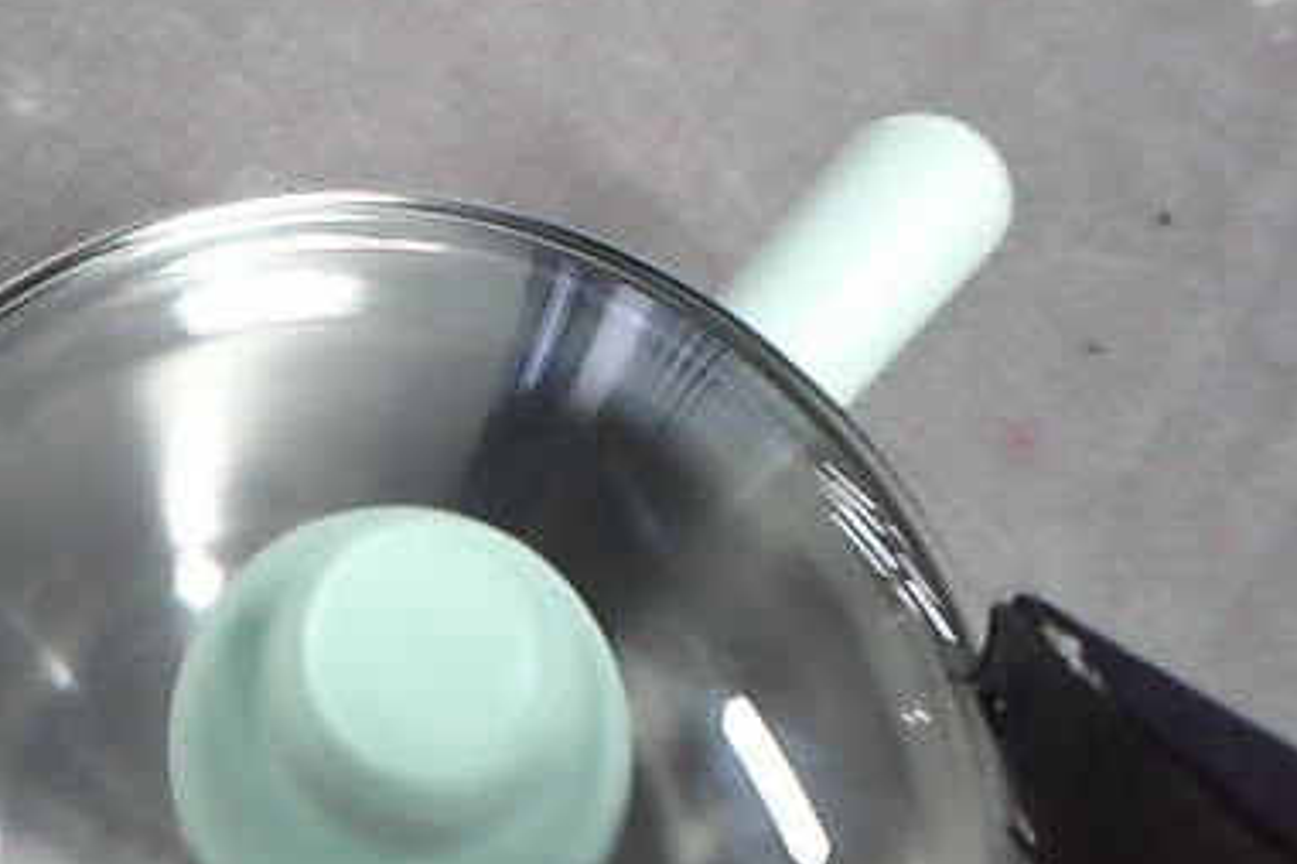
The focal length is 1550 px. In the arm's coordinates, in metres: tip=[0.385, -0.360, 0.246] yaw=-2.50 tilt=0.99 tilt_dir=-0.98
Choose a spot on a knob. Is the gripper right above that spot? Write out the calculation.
Knob: pixel (404, 735)
Going straight down, the gripper lands at: (445, 777)
Gap right in the image: about -0.005 m
Gap up in the image: about 0.004 m
Image right, in the arm's axes = (cos(yaw), sin(yaw)) = (cos(-2.50), sin(-2.50)) = (-0.801, -0.598)
Image up, in the arm's axes = (-sin(yaw), cos(yaw)) = (0.598, -0.801)
Move = gap right * image right + gap up * image up = -0.005 * (-0.801, -0.598) + 0.004 * (0.598, -0.801) = (0.006, 0.000) m
Goal = tip + move = (0.385, -0.360) + (0.006, 0.000) = (0.391, -0.360) m
Distance to move = sqrt(0.006^2 + 0.000^2) = 0.006 m
Lined up (within 0.02 m)? 0.006 < 0.02, so yes
